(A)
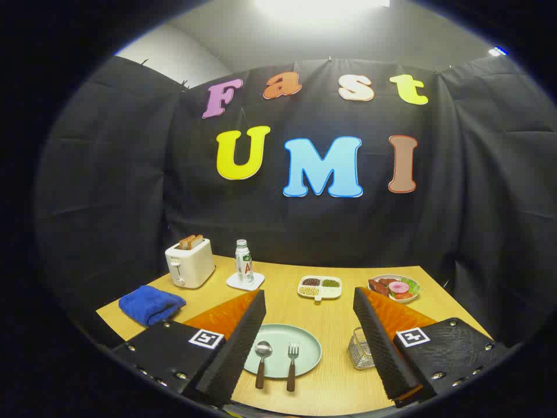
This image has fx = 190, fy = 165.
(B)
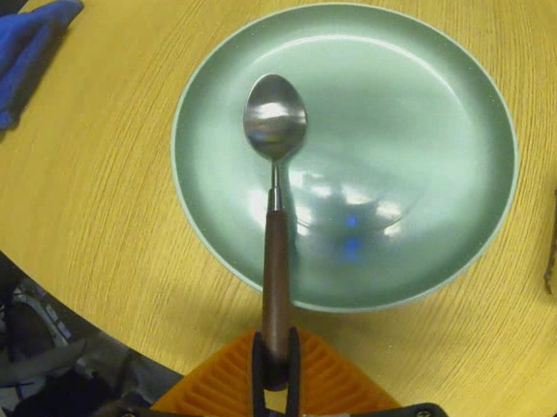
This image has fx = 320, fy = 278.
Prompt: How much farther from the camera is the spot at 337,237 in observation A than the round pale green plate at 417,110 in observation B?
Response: 650 mm

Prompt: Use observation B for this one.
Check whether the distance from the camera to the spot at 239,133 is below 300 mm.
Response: Yes

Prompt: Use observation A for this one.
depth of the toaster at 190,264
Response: Approx. 612 mm

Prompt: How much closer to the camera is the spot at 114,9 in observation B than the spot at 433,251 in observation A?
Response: 437 mm

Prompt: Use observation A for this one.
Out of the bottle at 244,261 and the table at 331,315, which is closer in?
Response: The table

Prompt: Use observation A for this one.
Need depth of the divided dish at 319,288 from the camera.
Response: Approx. 622 mm

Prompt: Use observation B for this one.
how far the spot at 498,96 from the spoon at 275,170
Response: Approx. 149 mm

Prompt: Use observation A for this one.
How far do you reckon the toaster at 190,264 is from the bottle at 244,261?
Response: Approx. 207 mm

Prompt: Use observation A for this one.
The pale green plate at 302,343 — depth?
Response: Approx. 341 mm

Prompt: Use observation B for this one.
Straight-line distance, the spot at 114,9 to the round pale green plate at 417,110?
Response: Approx. 329 mm

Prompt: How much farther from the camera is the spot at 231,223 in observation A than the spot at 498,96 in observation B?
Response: 857 mm

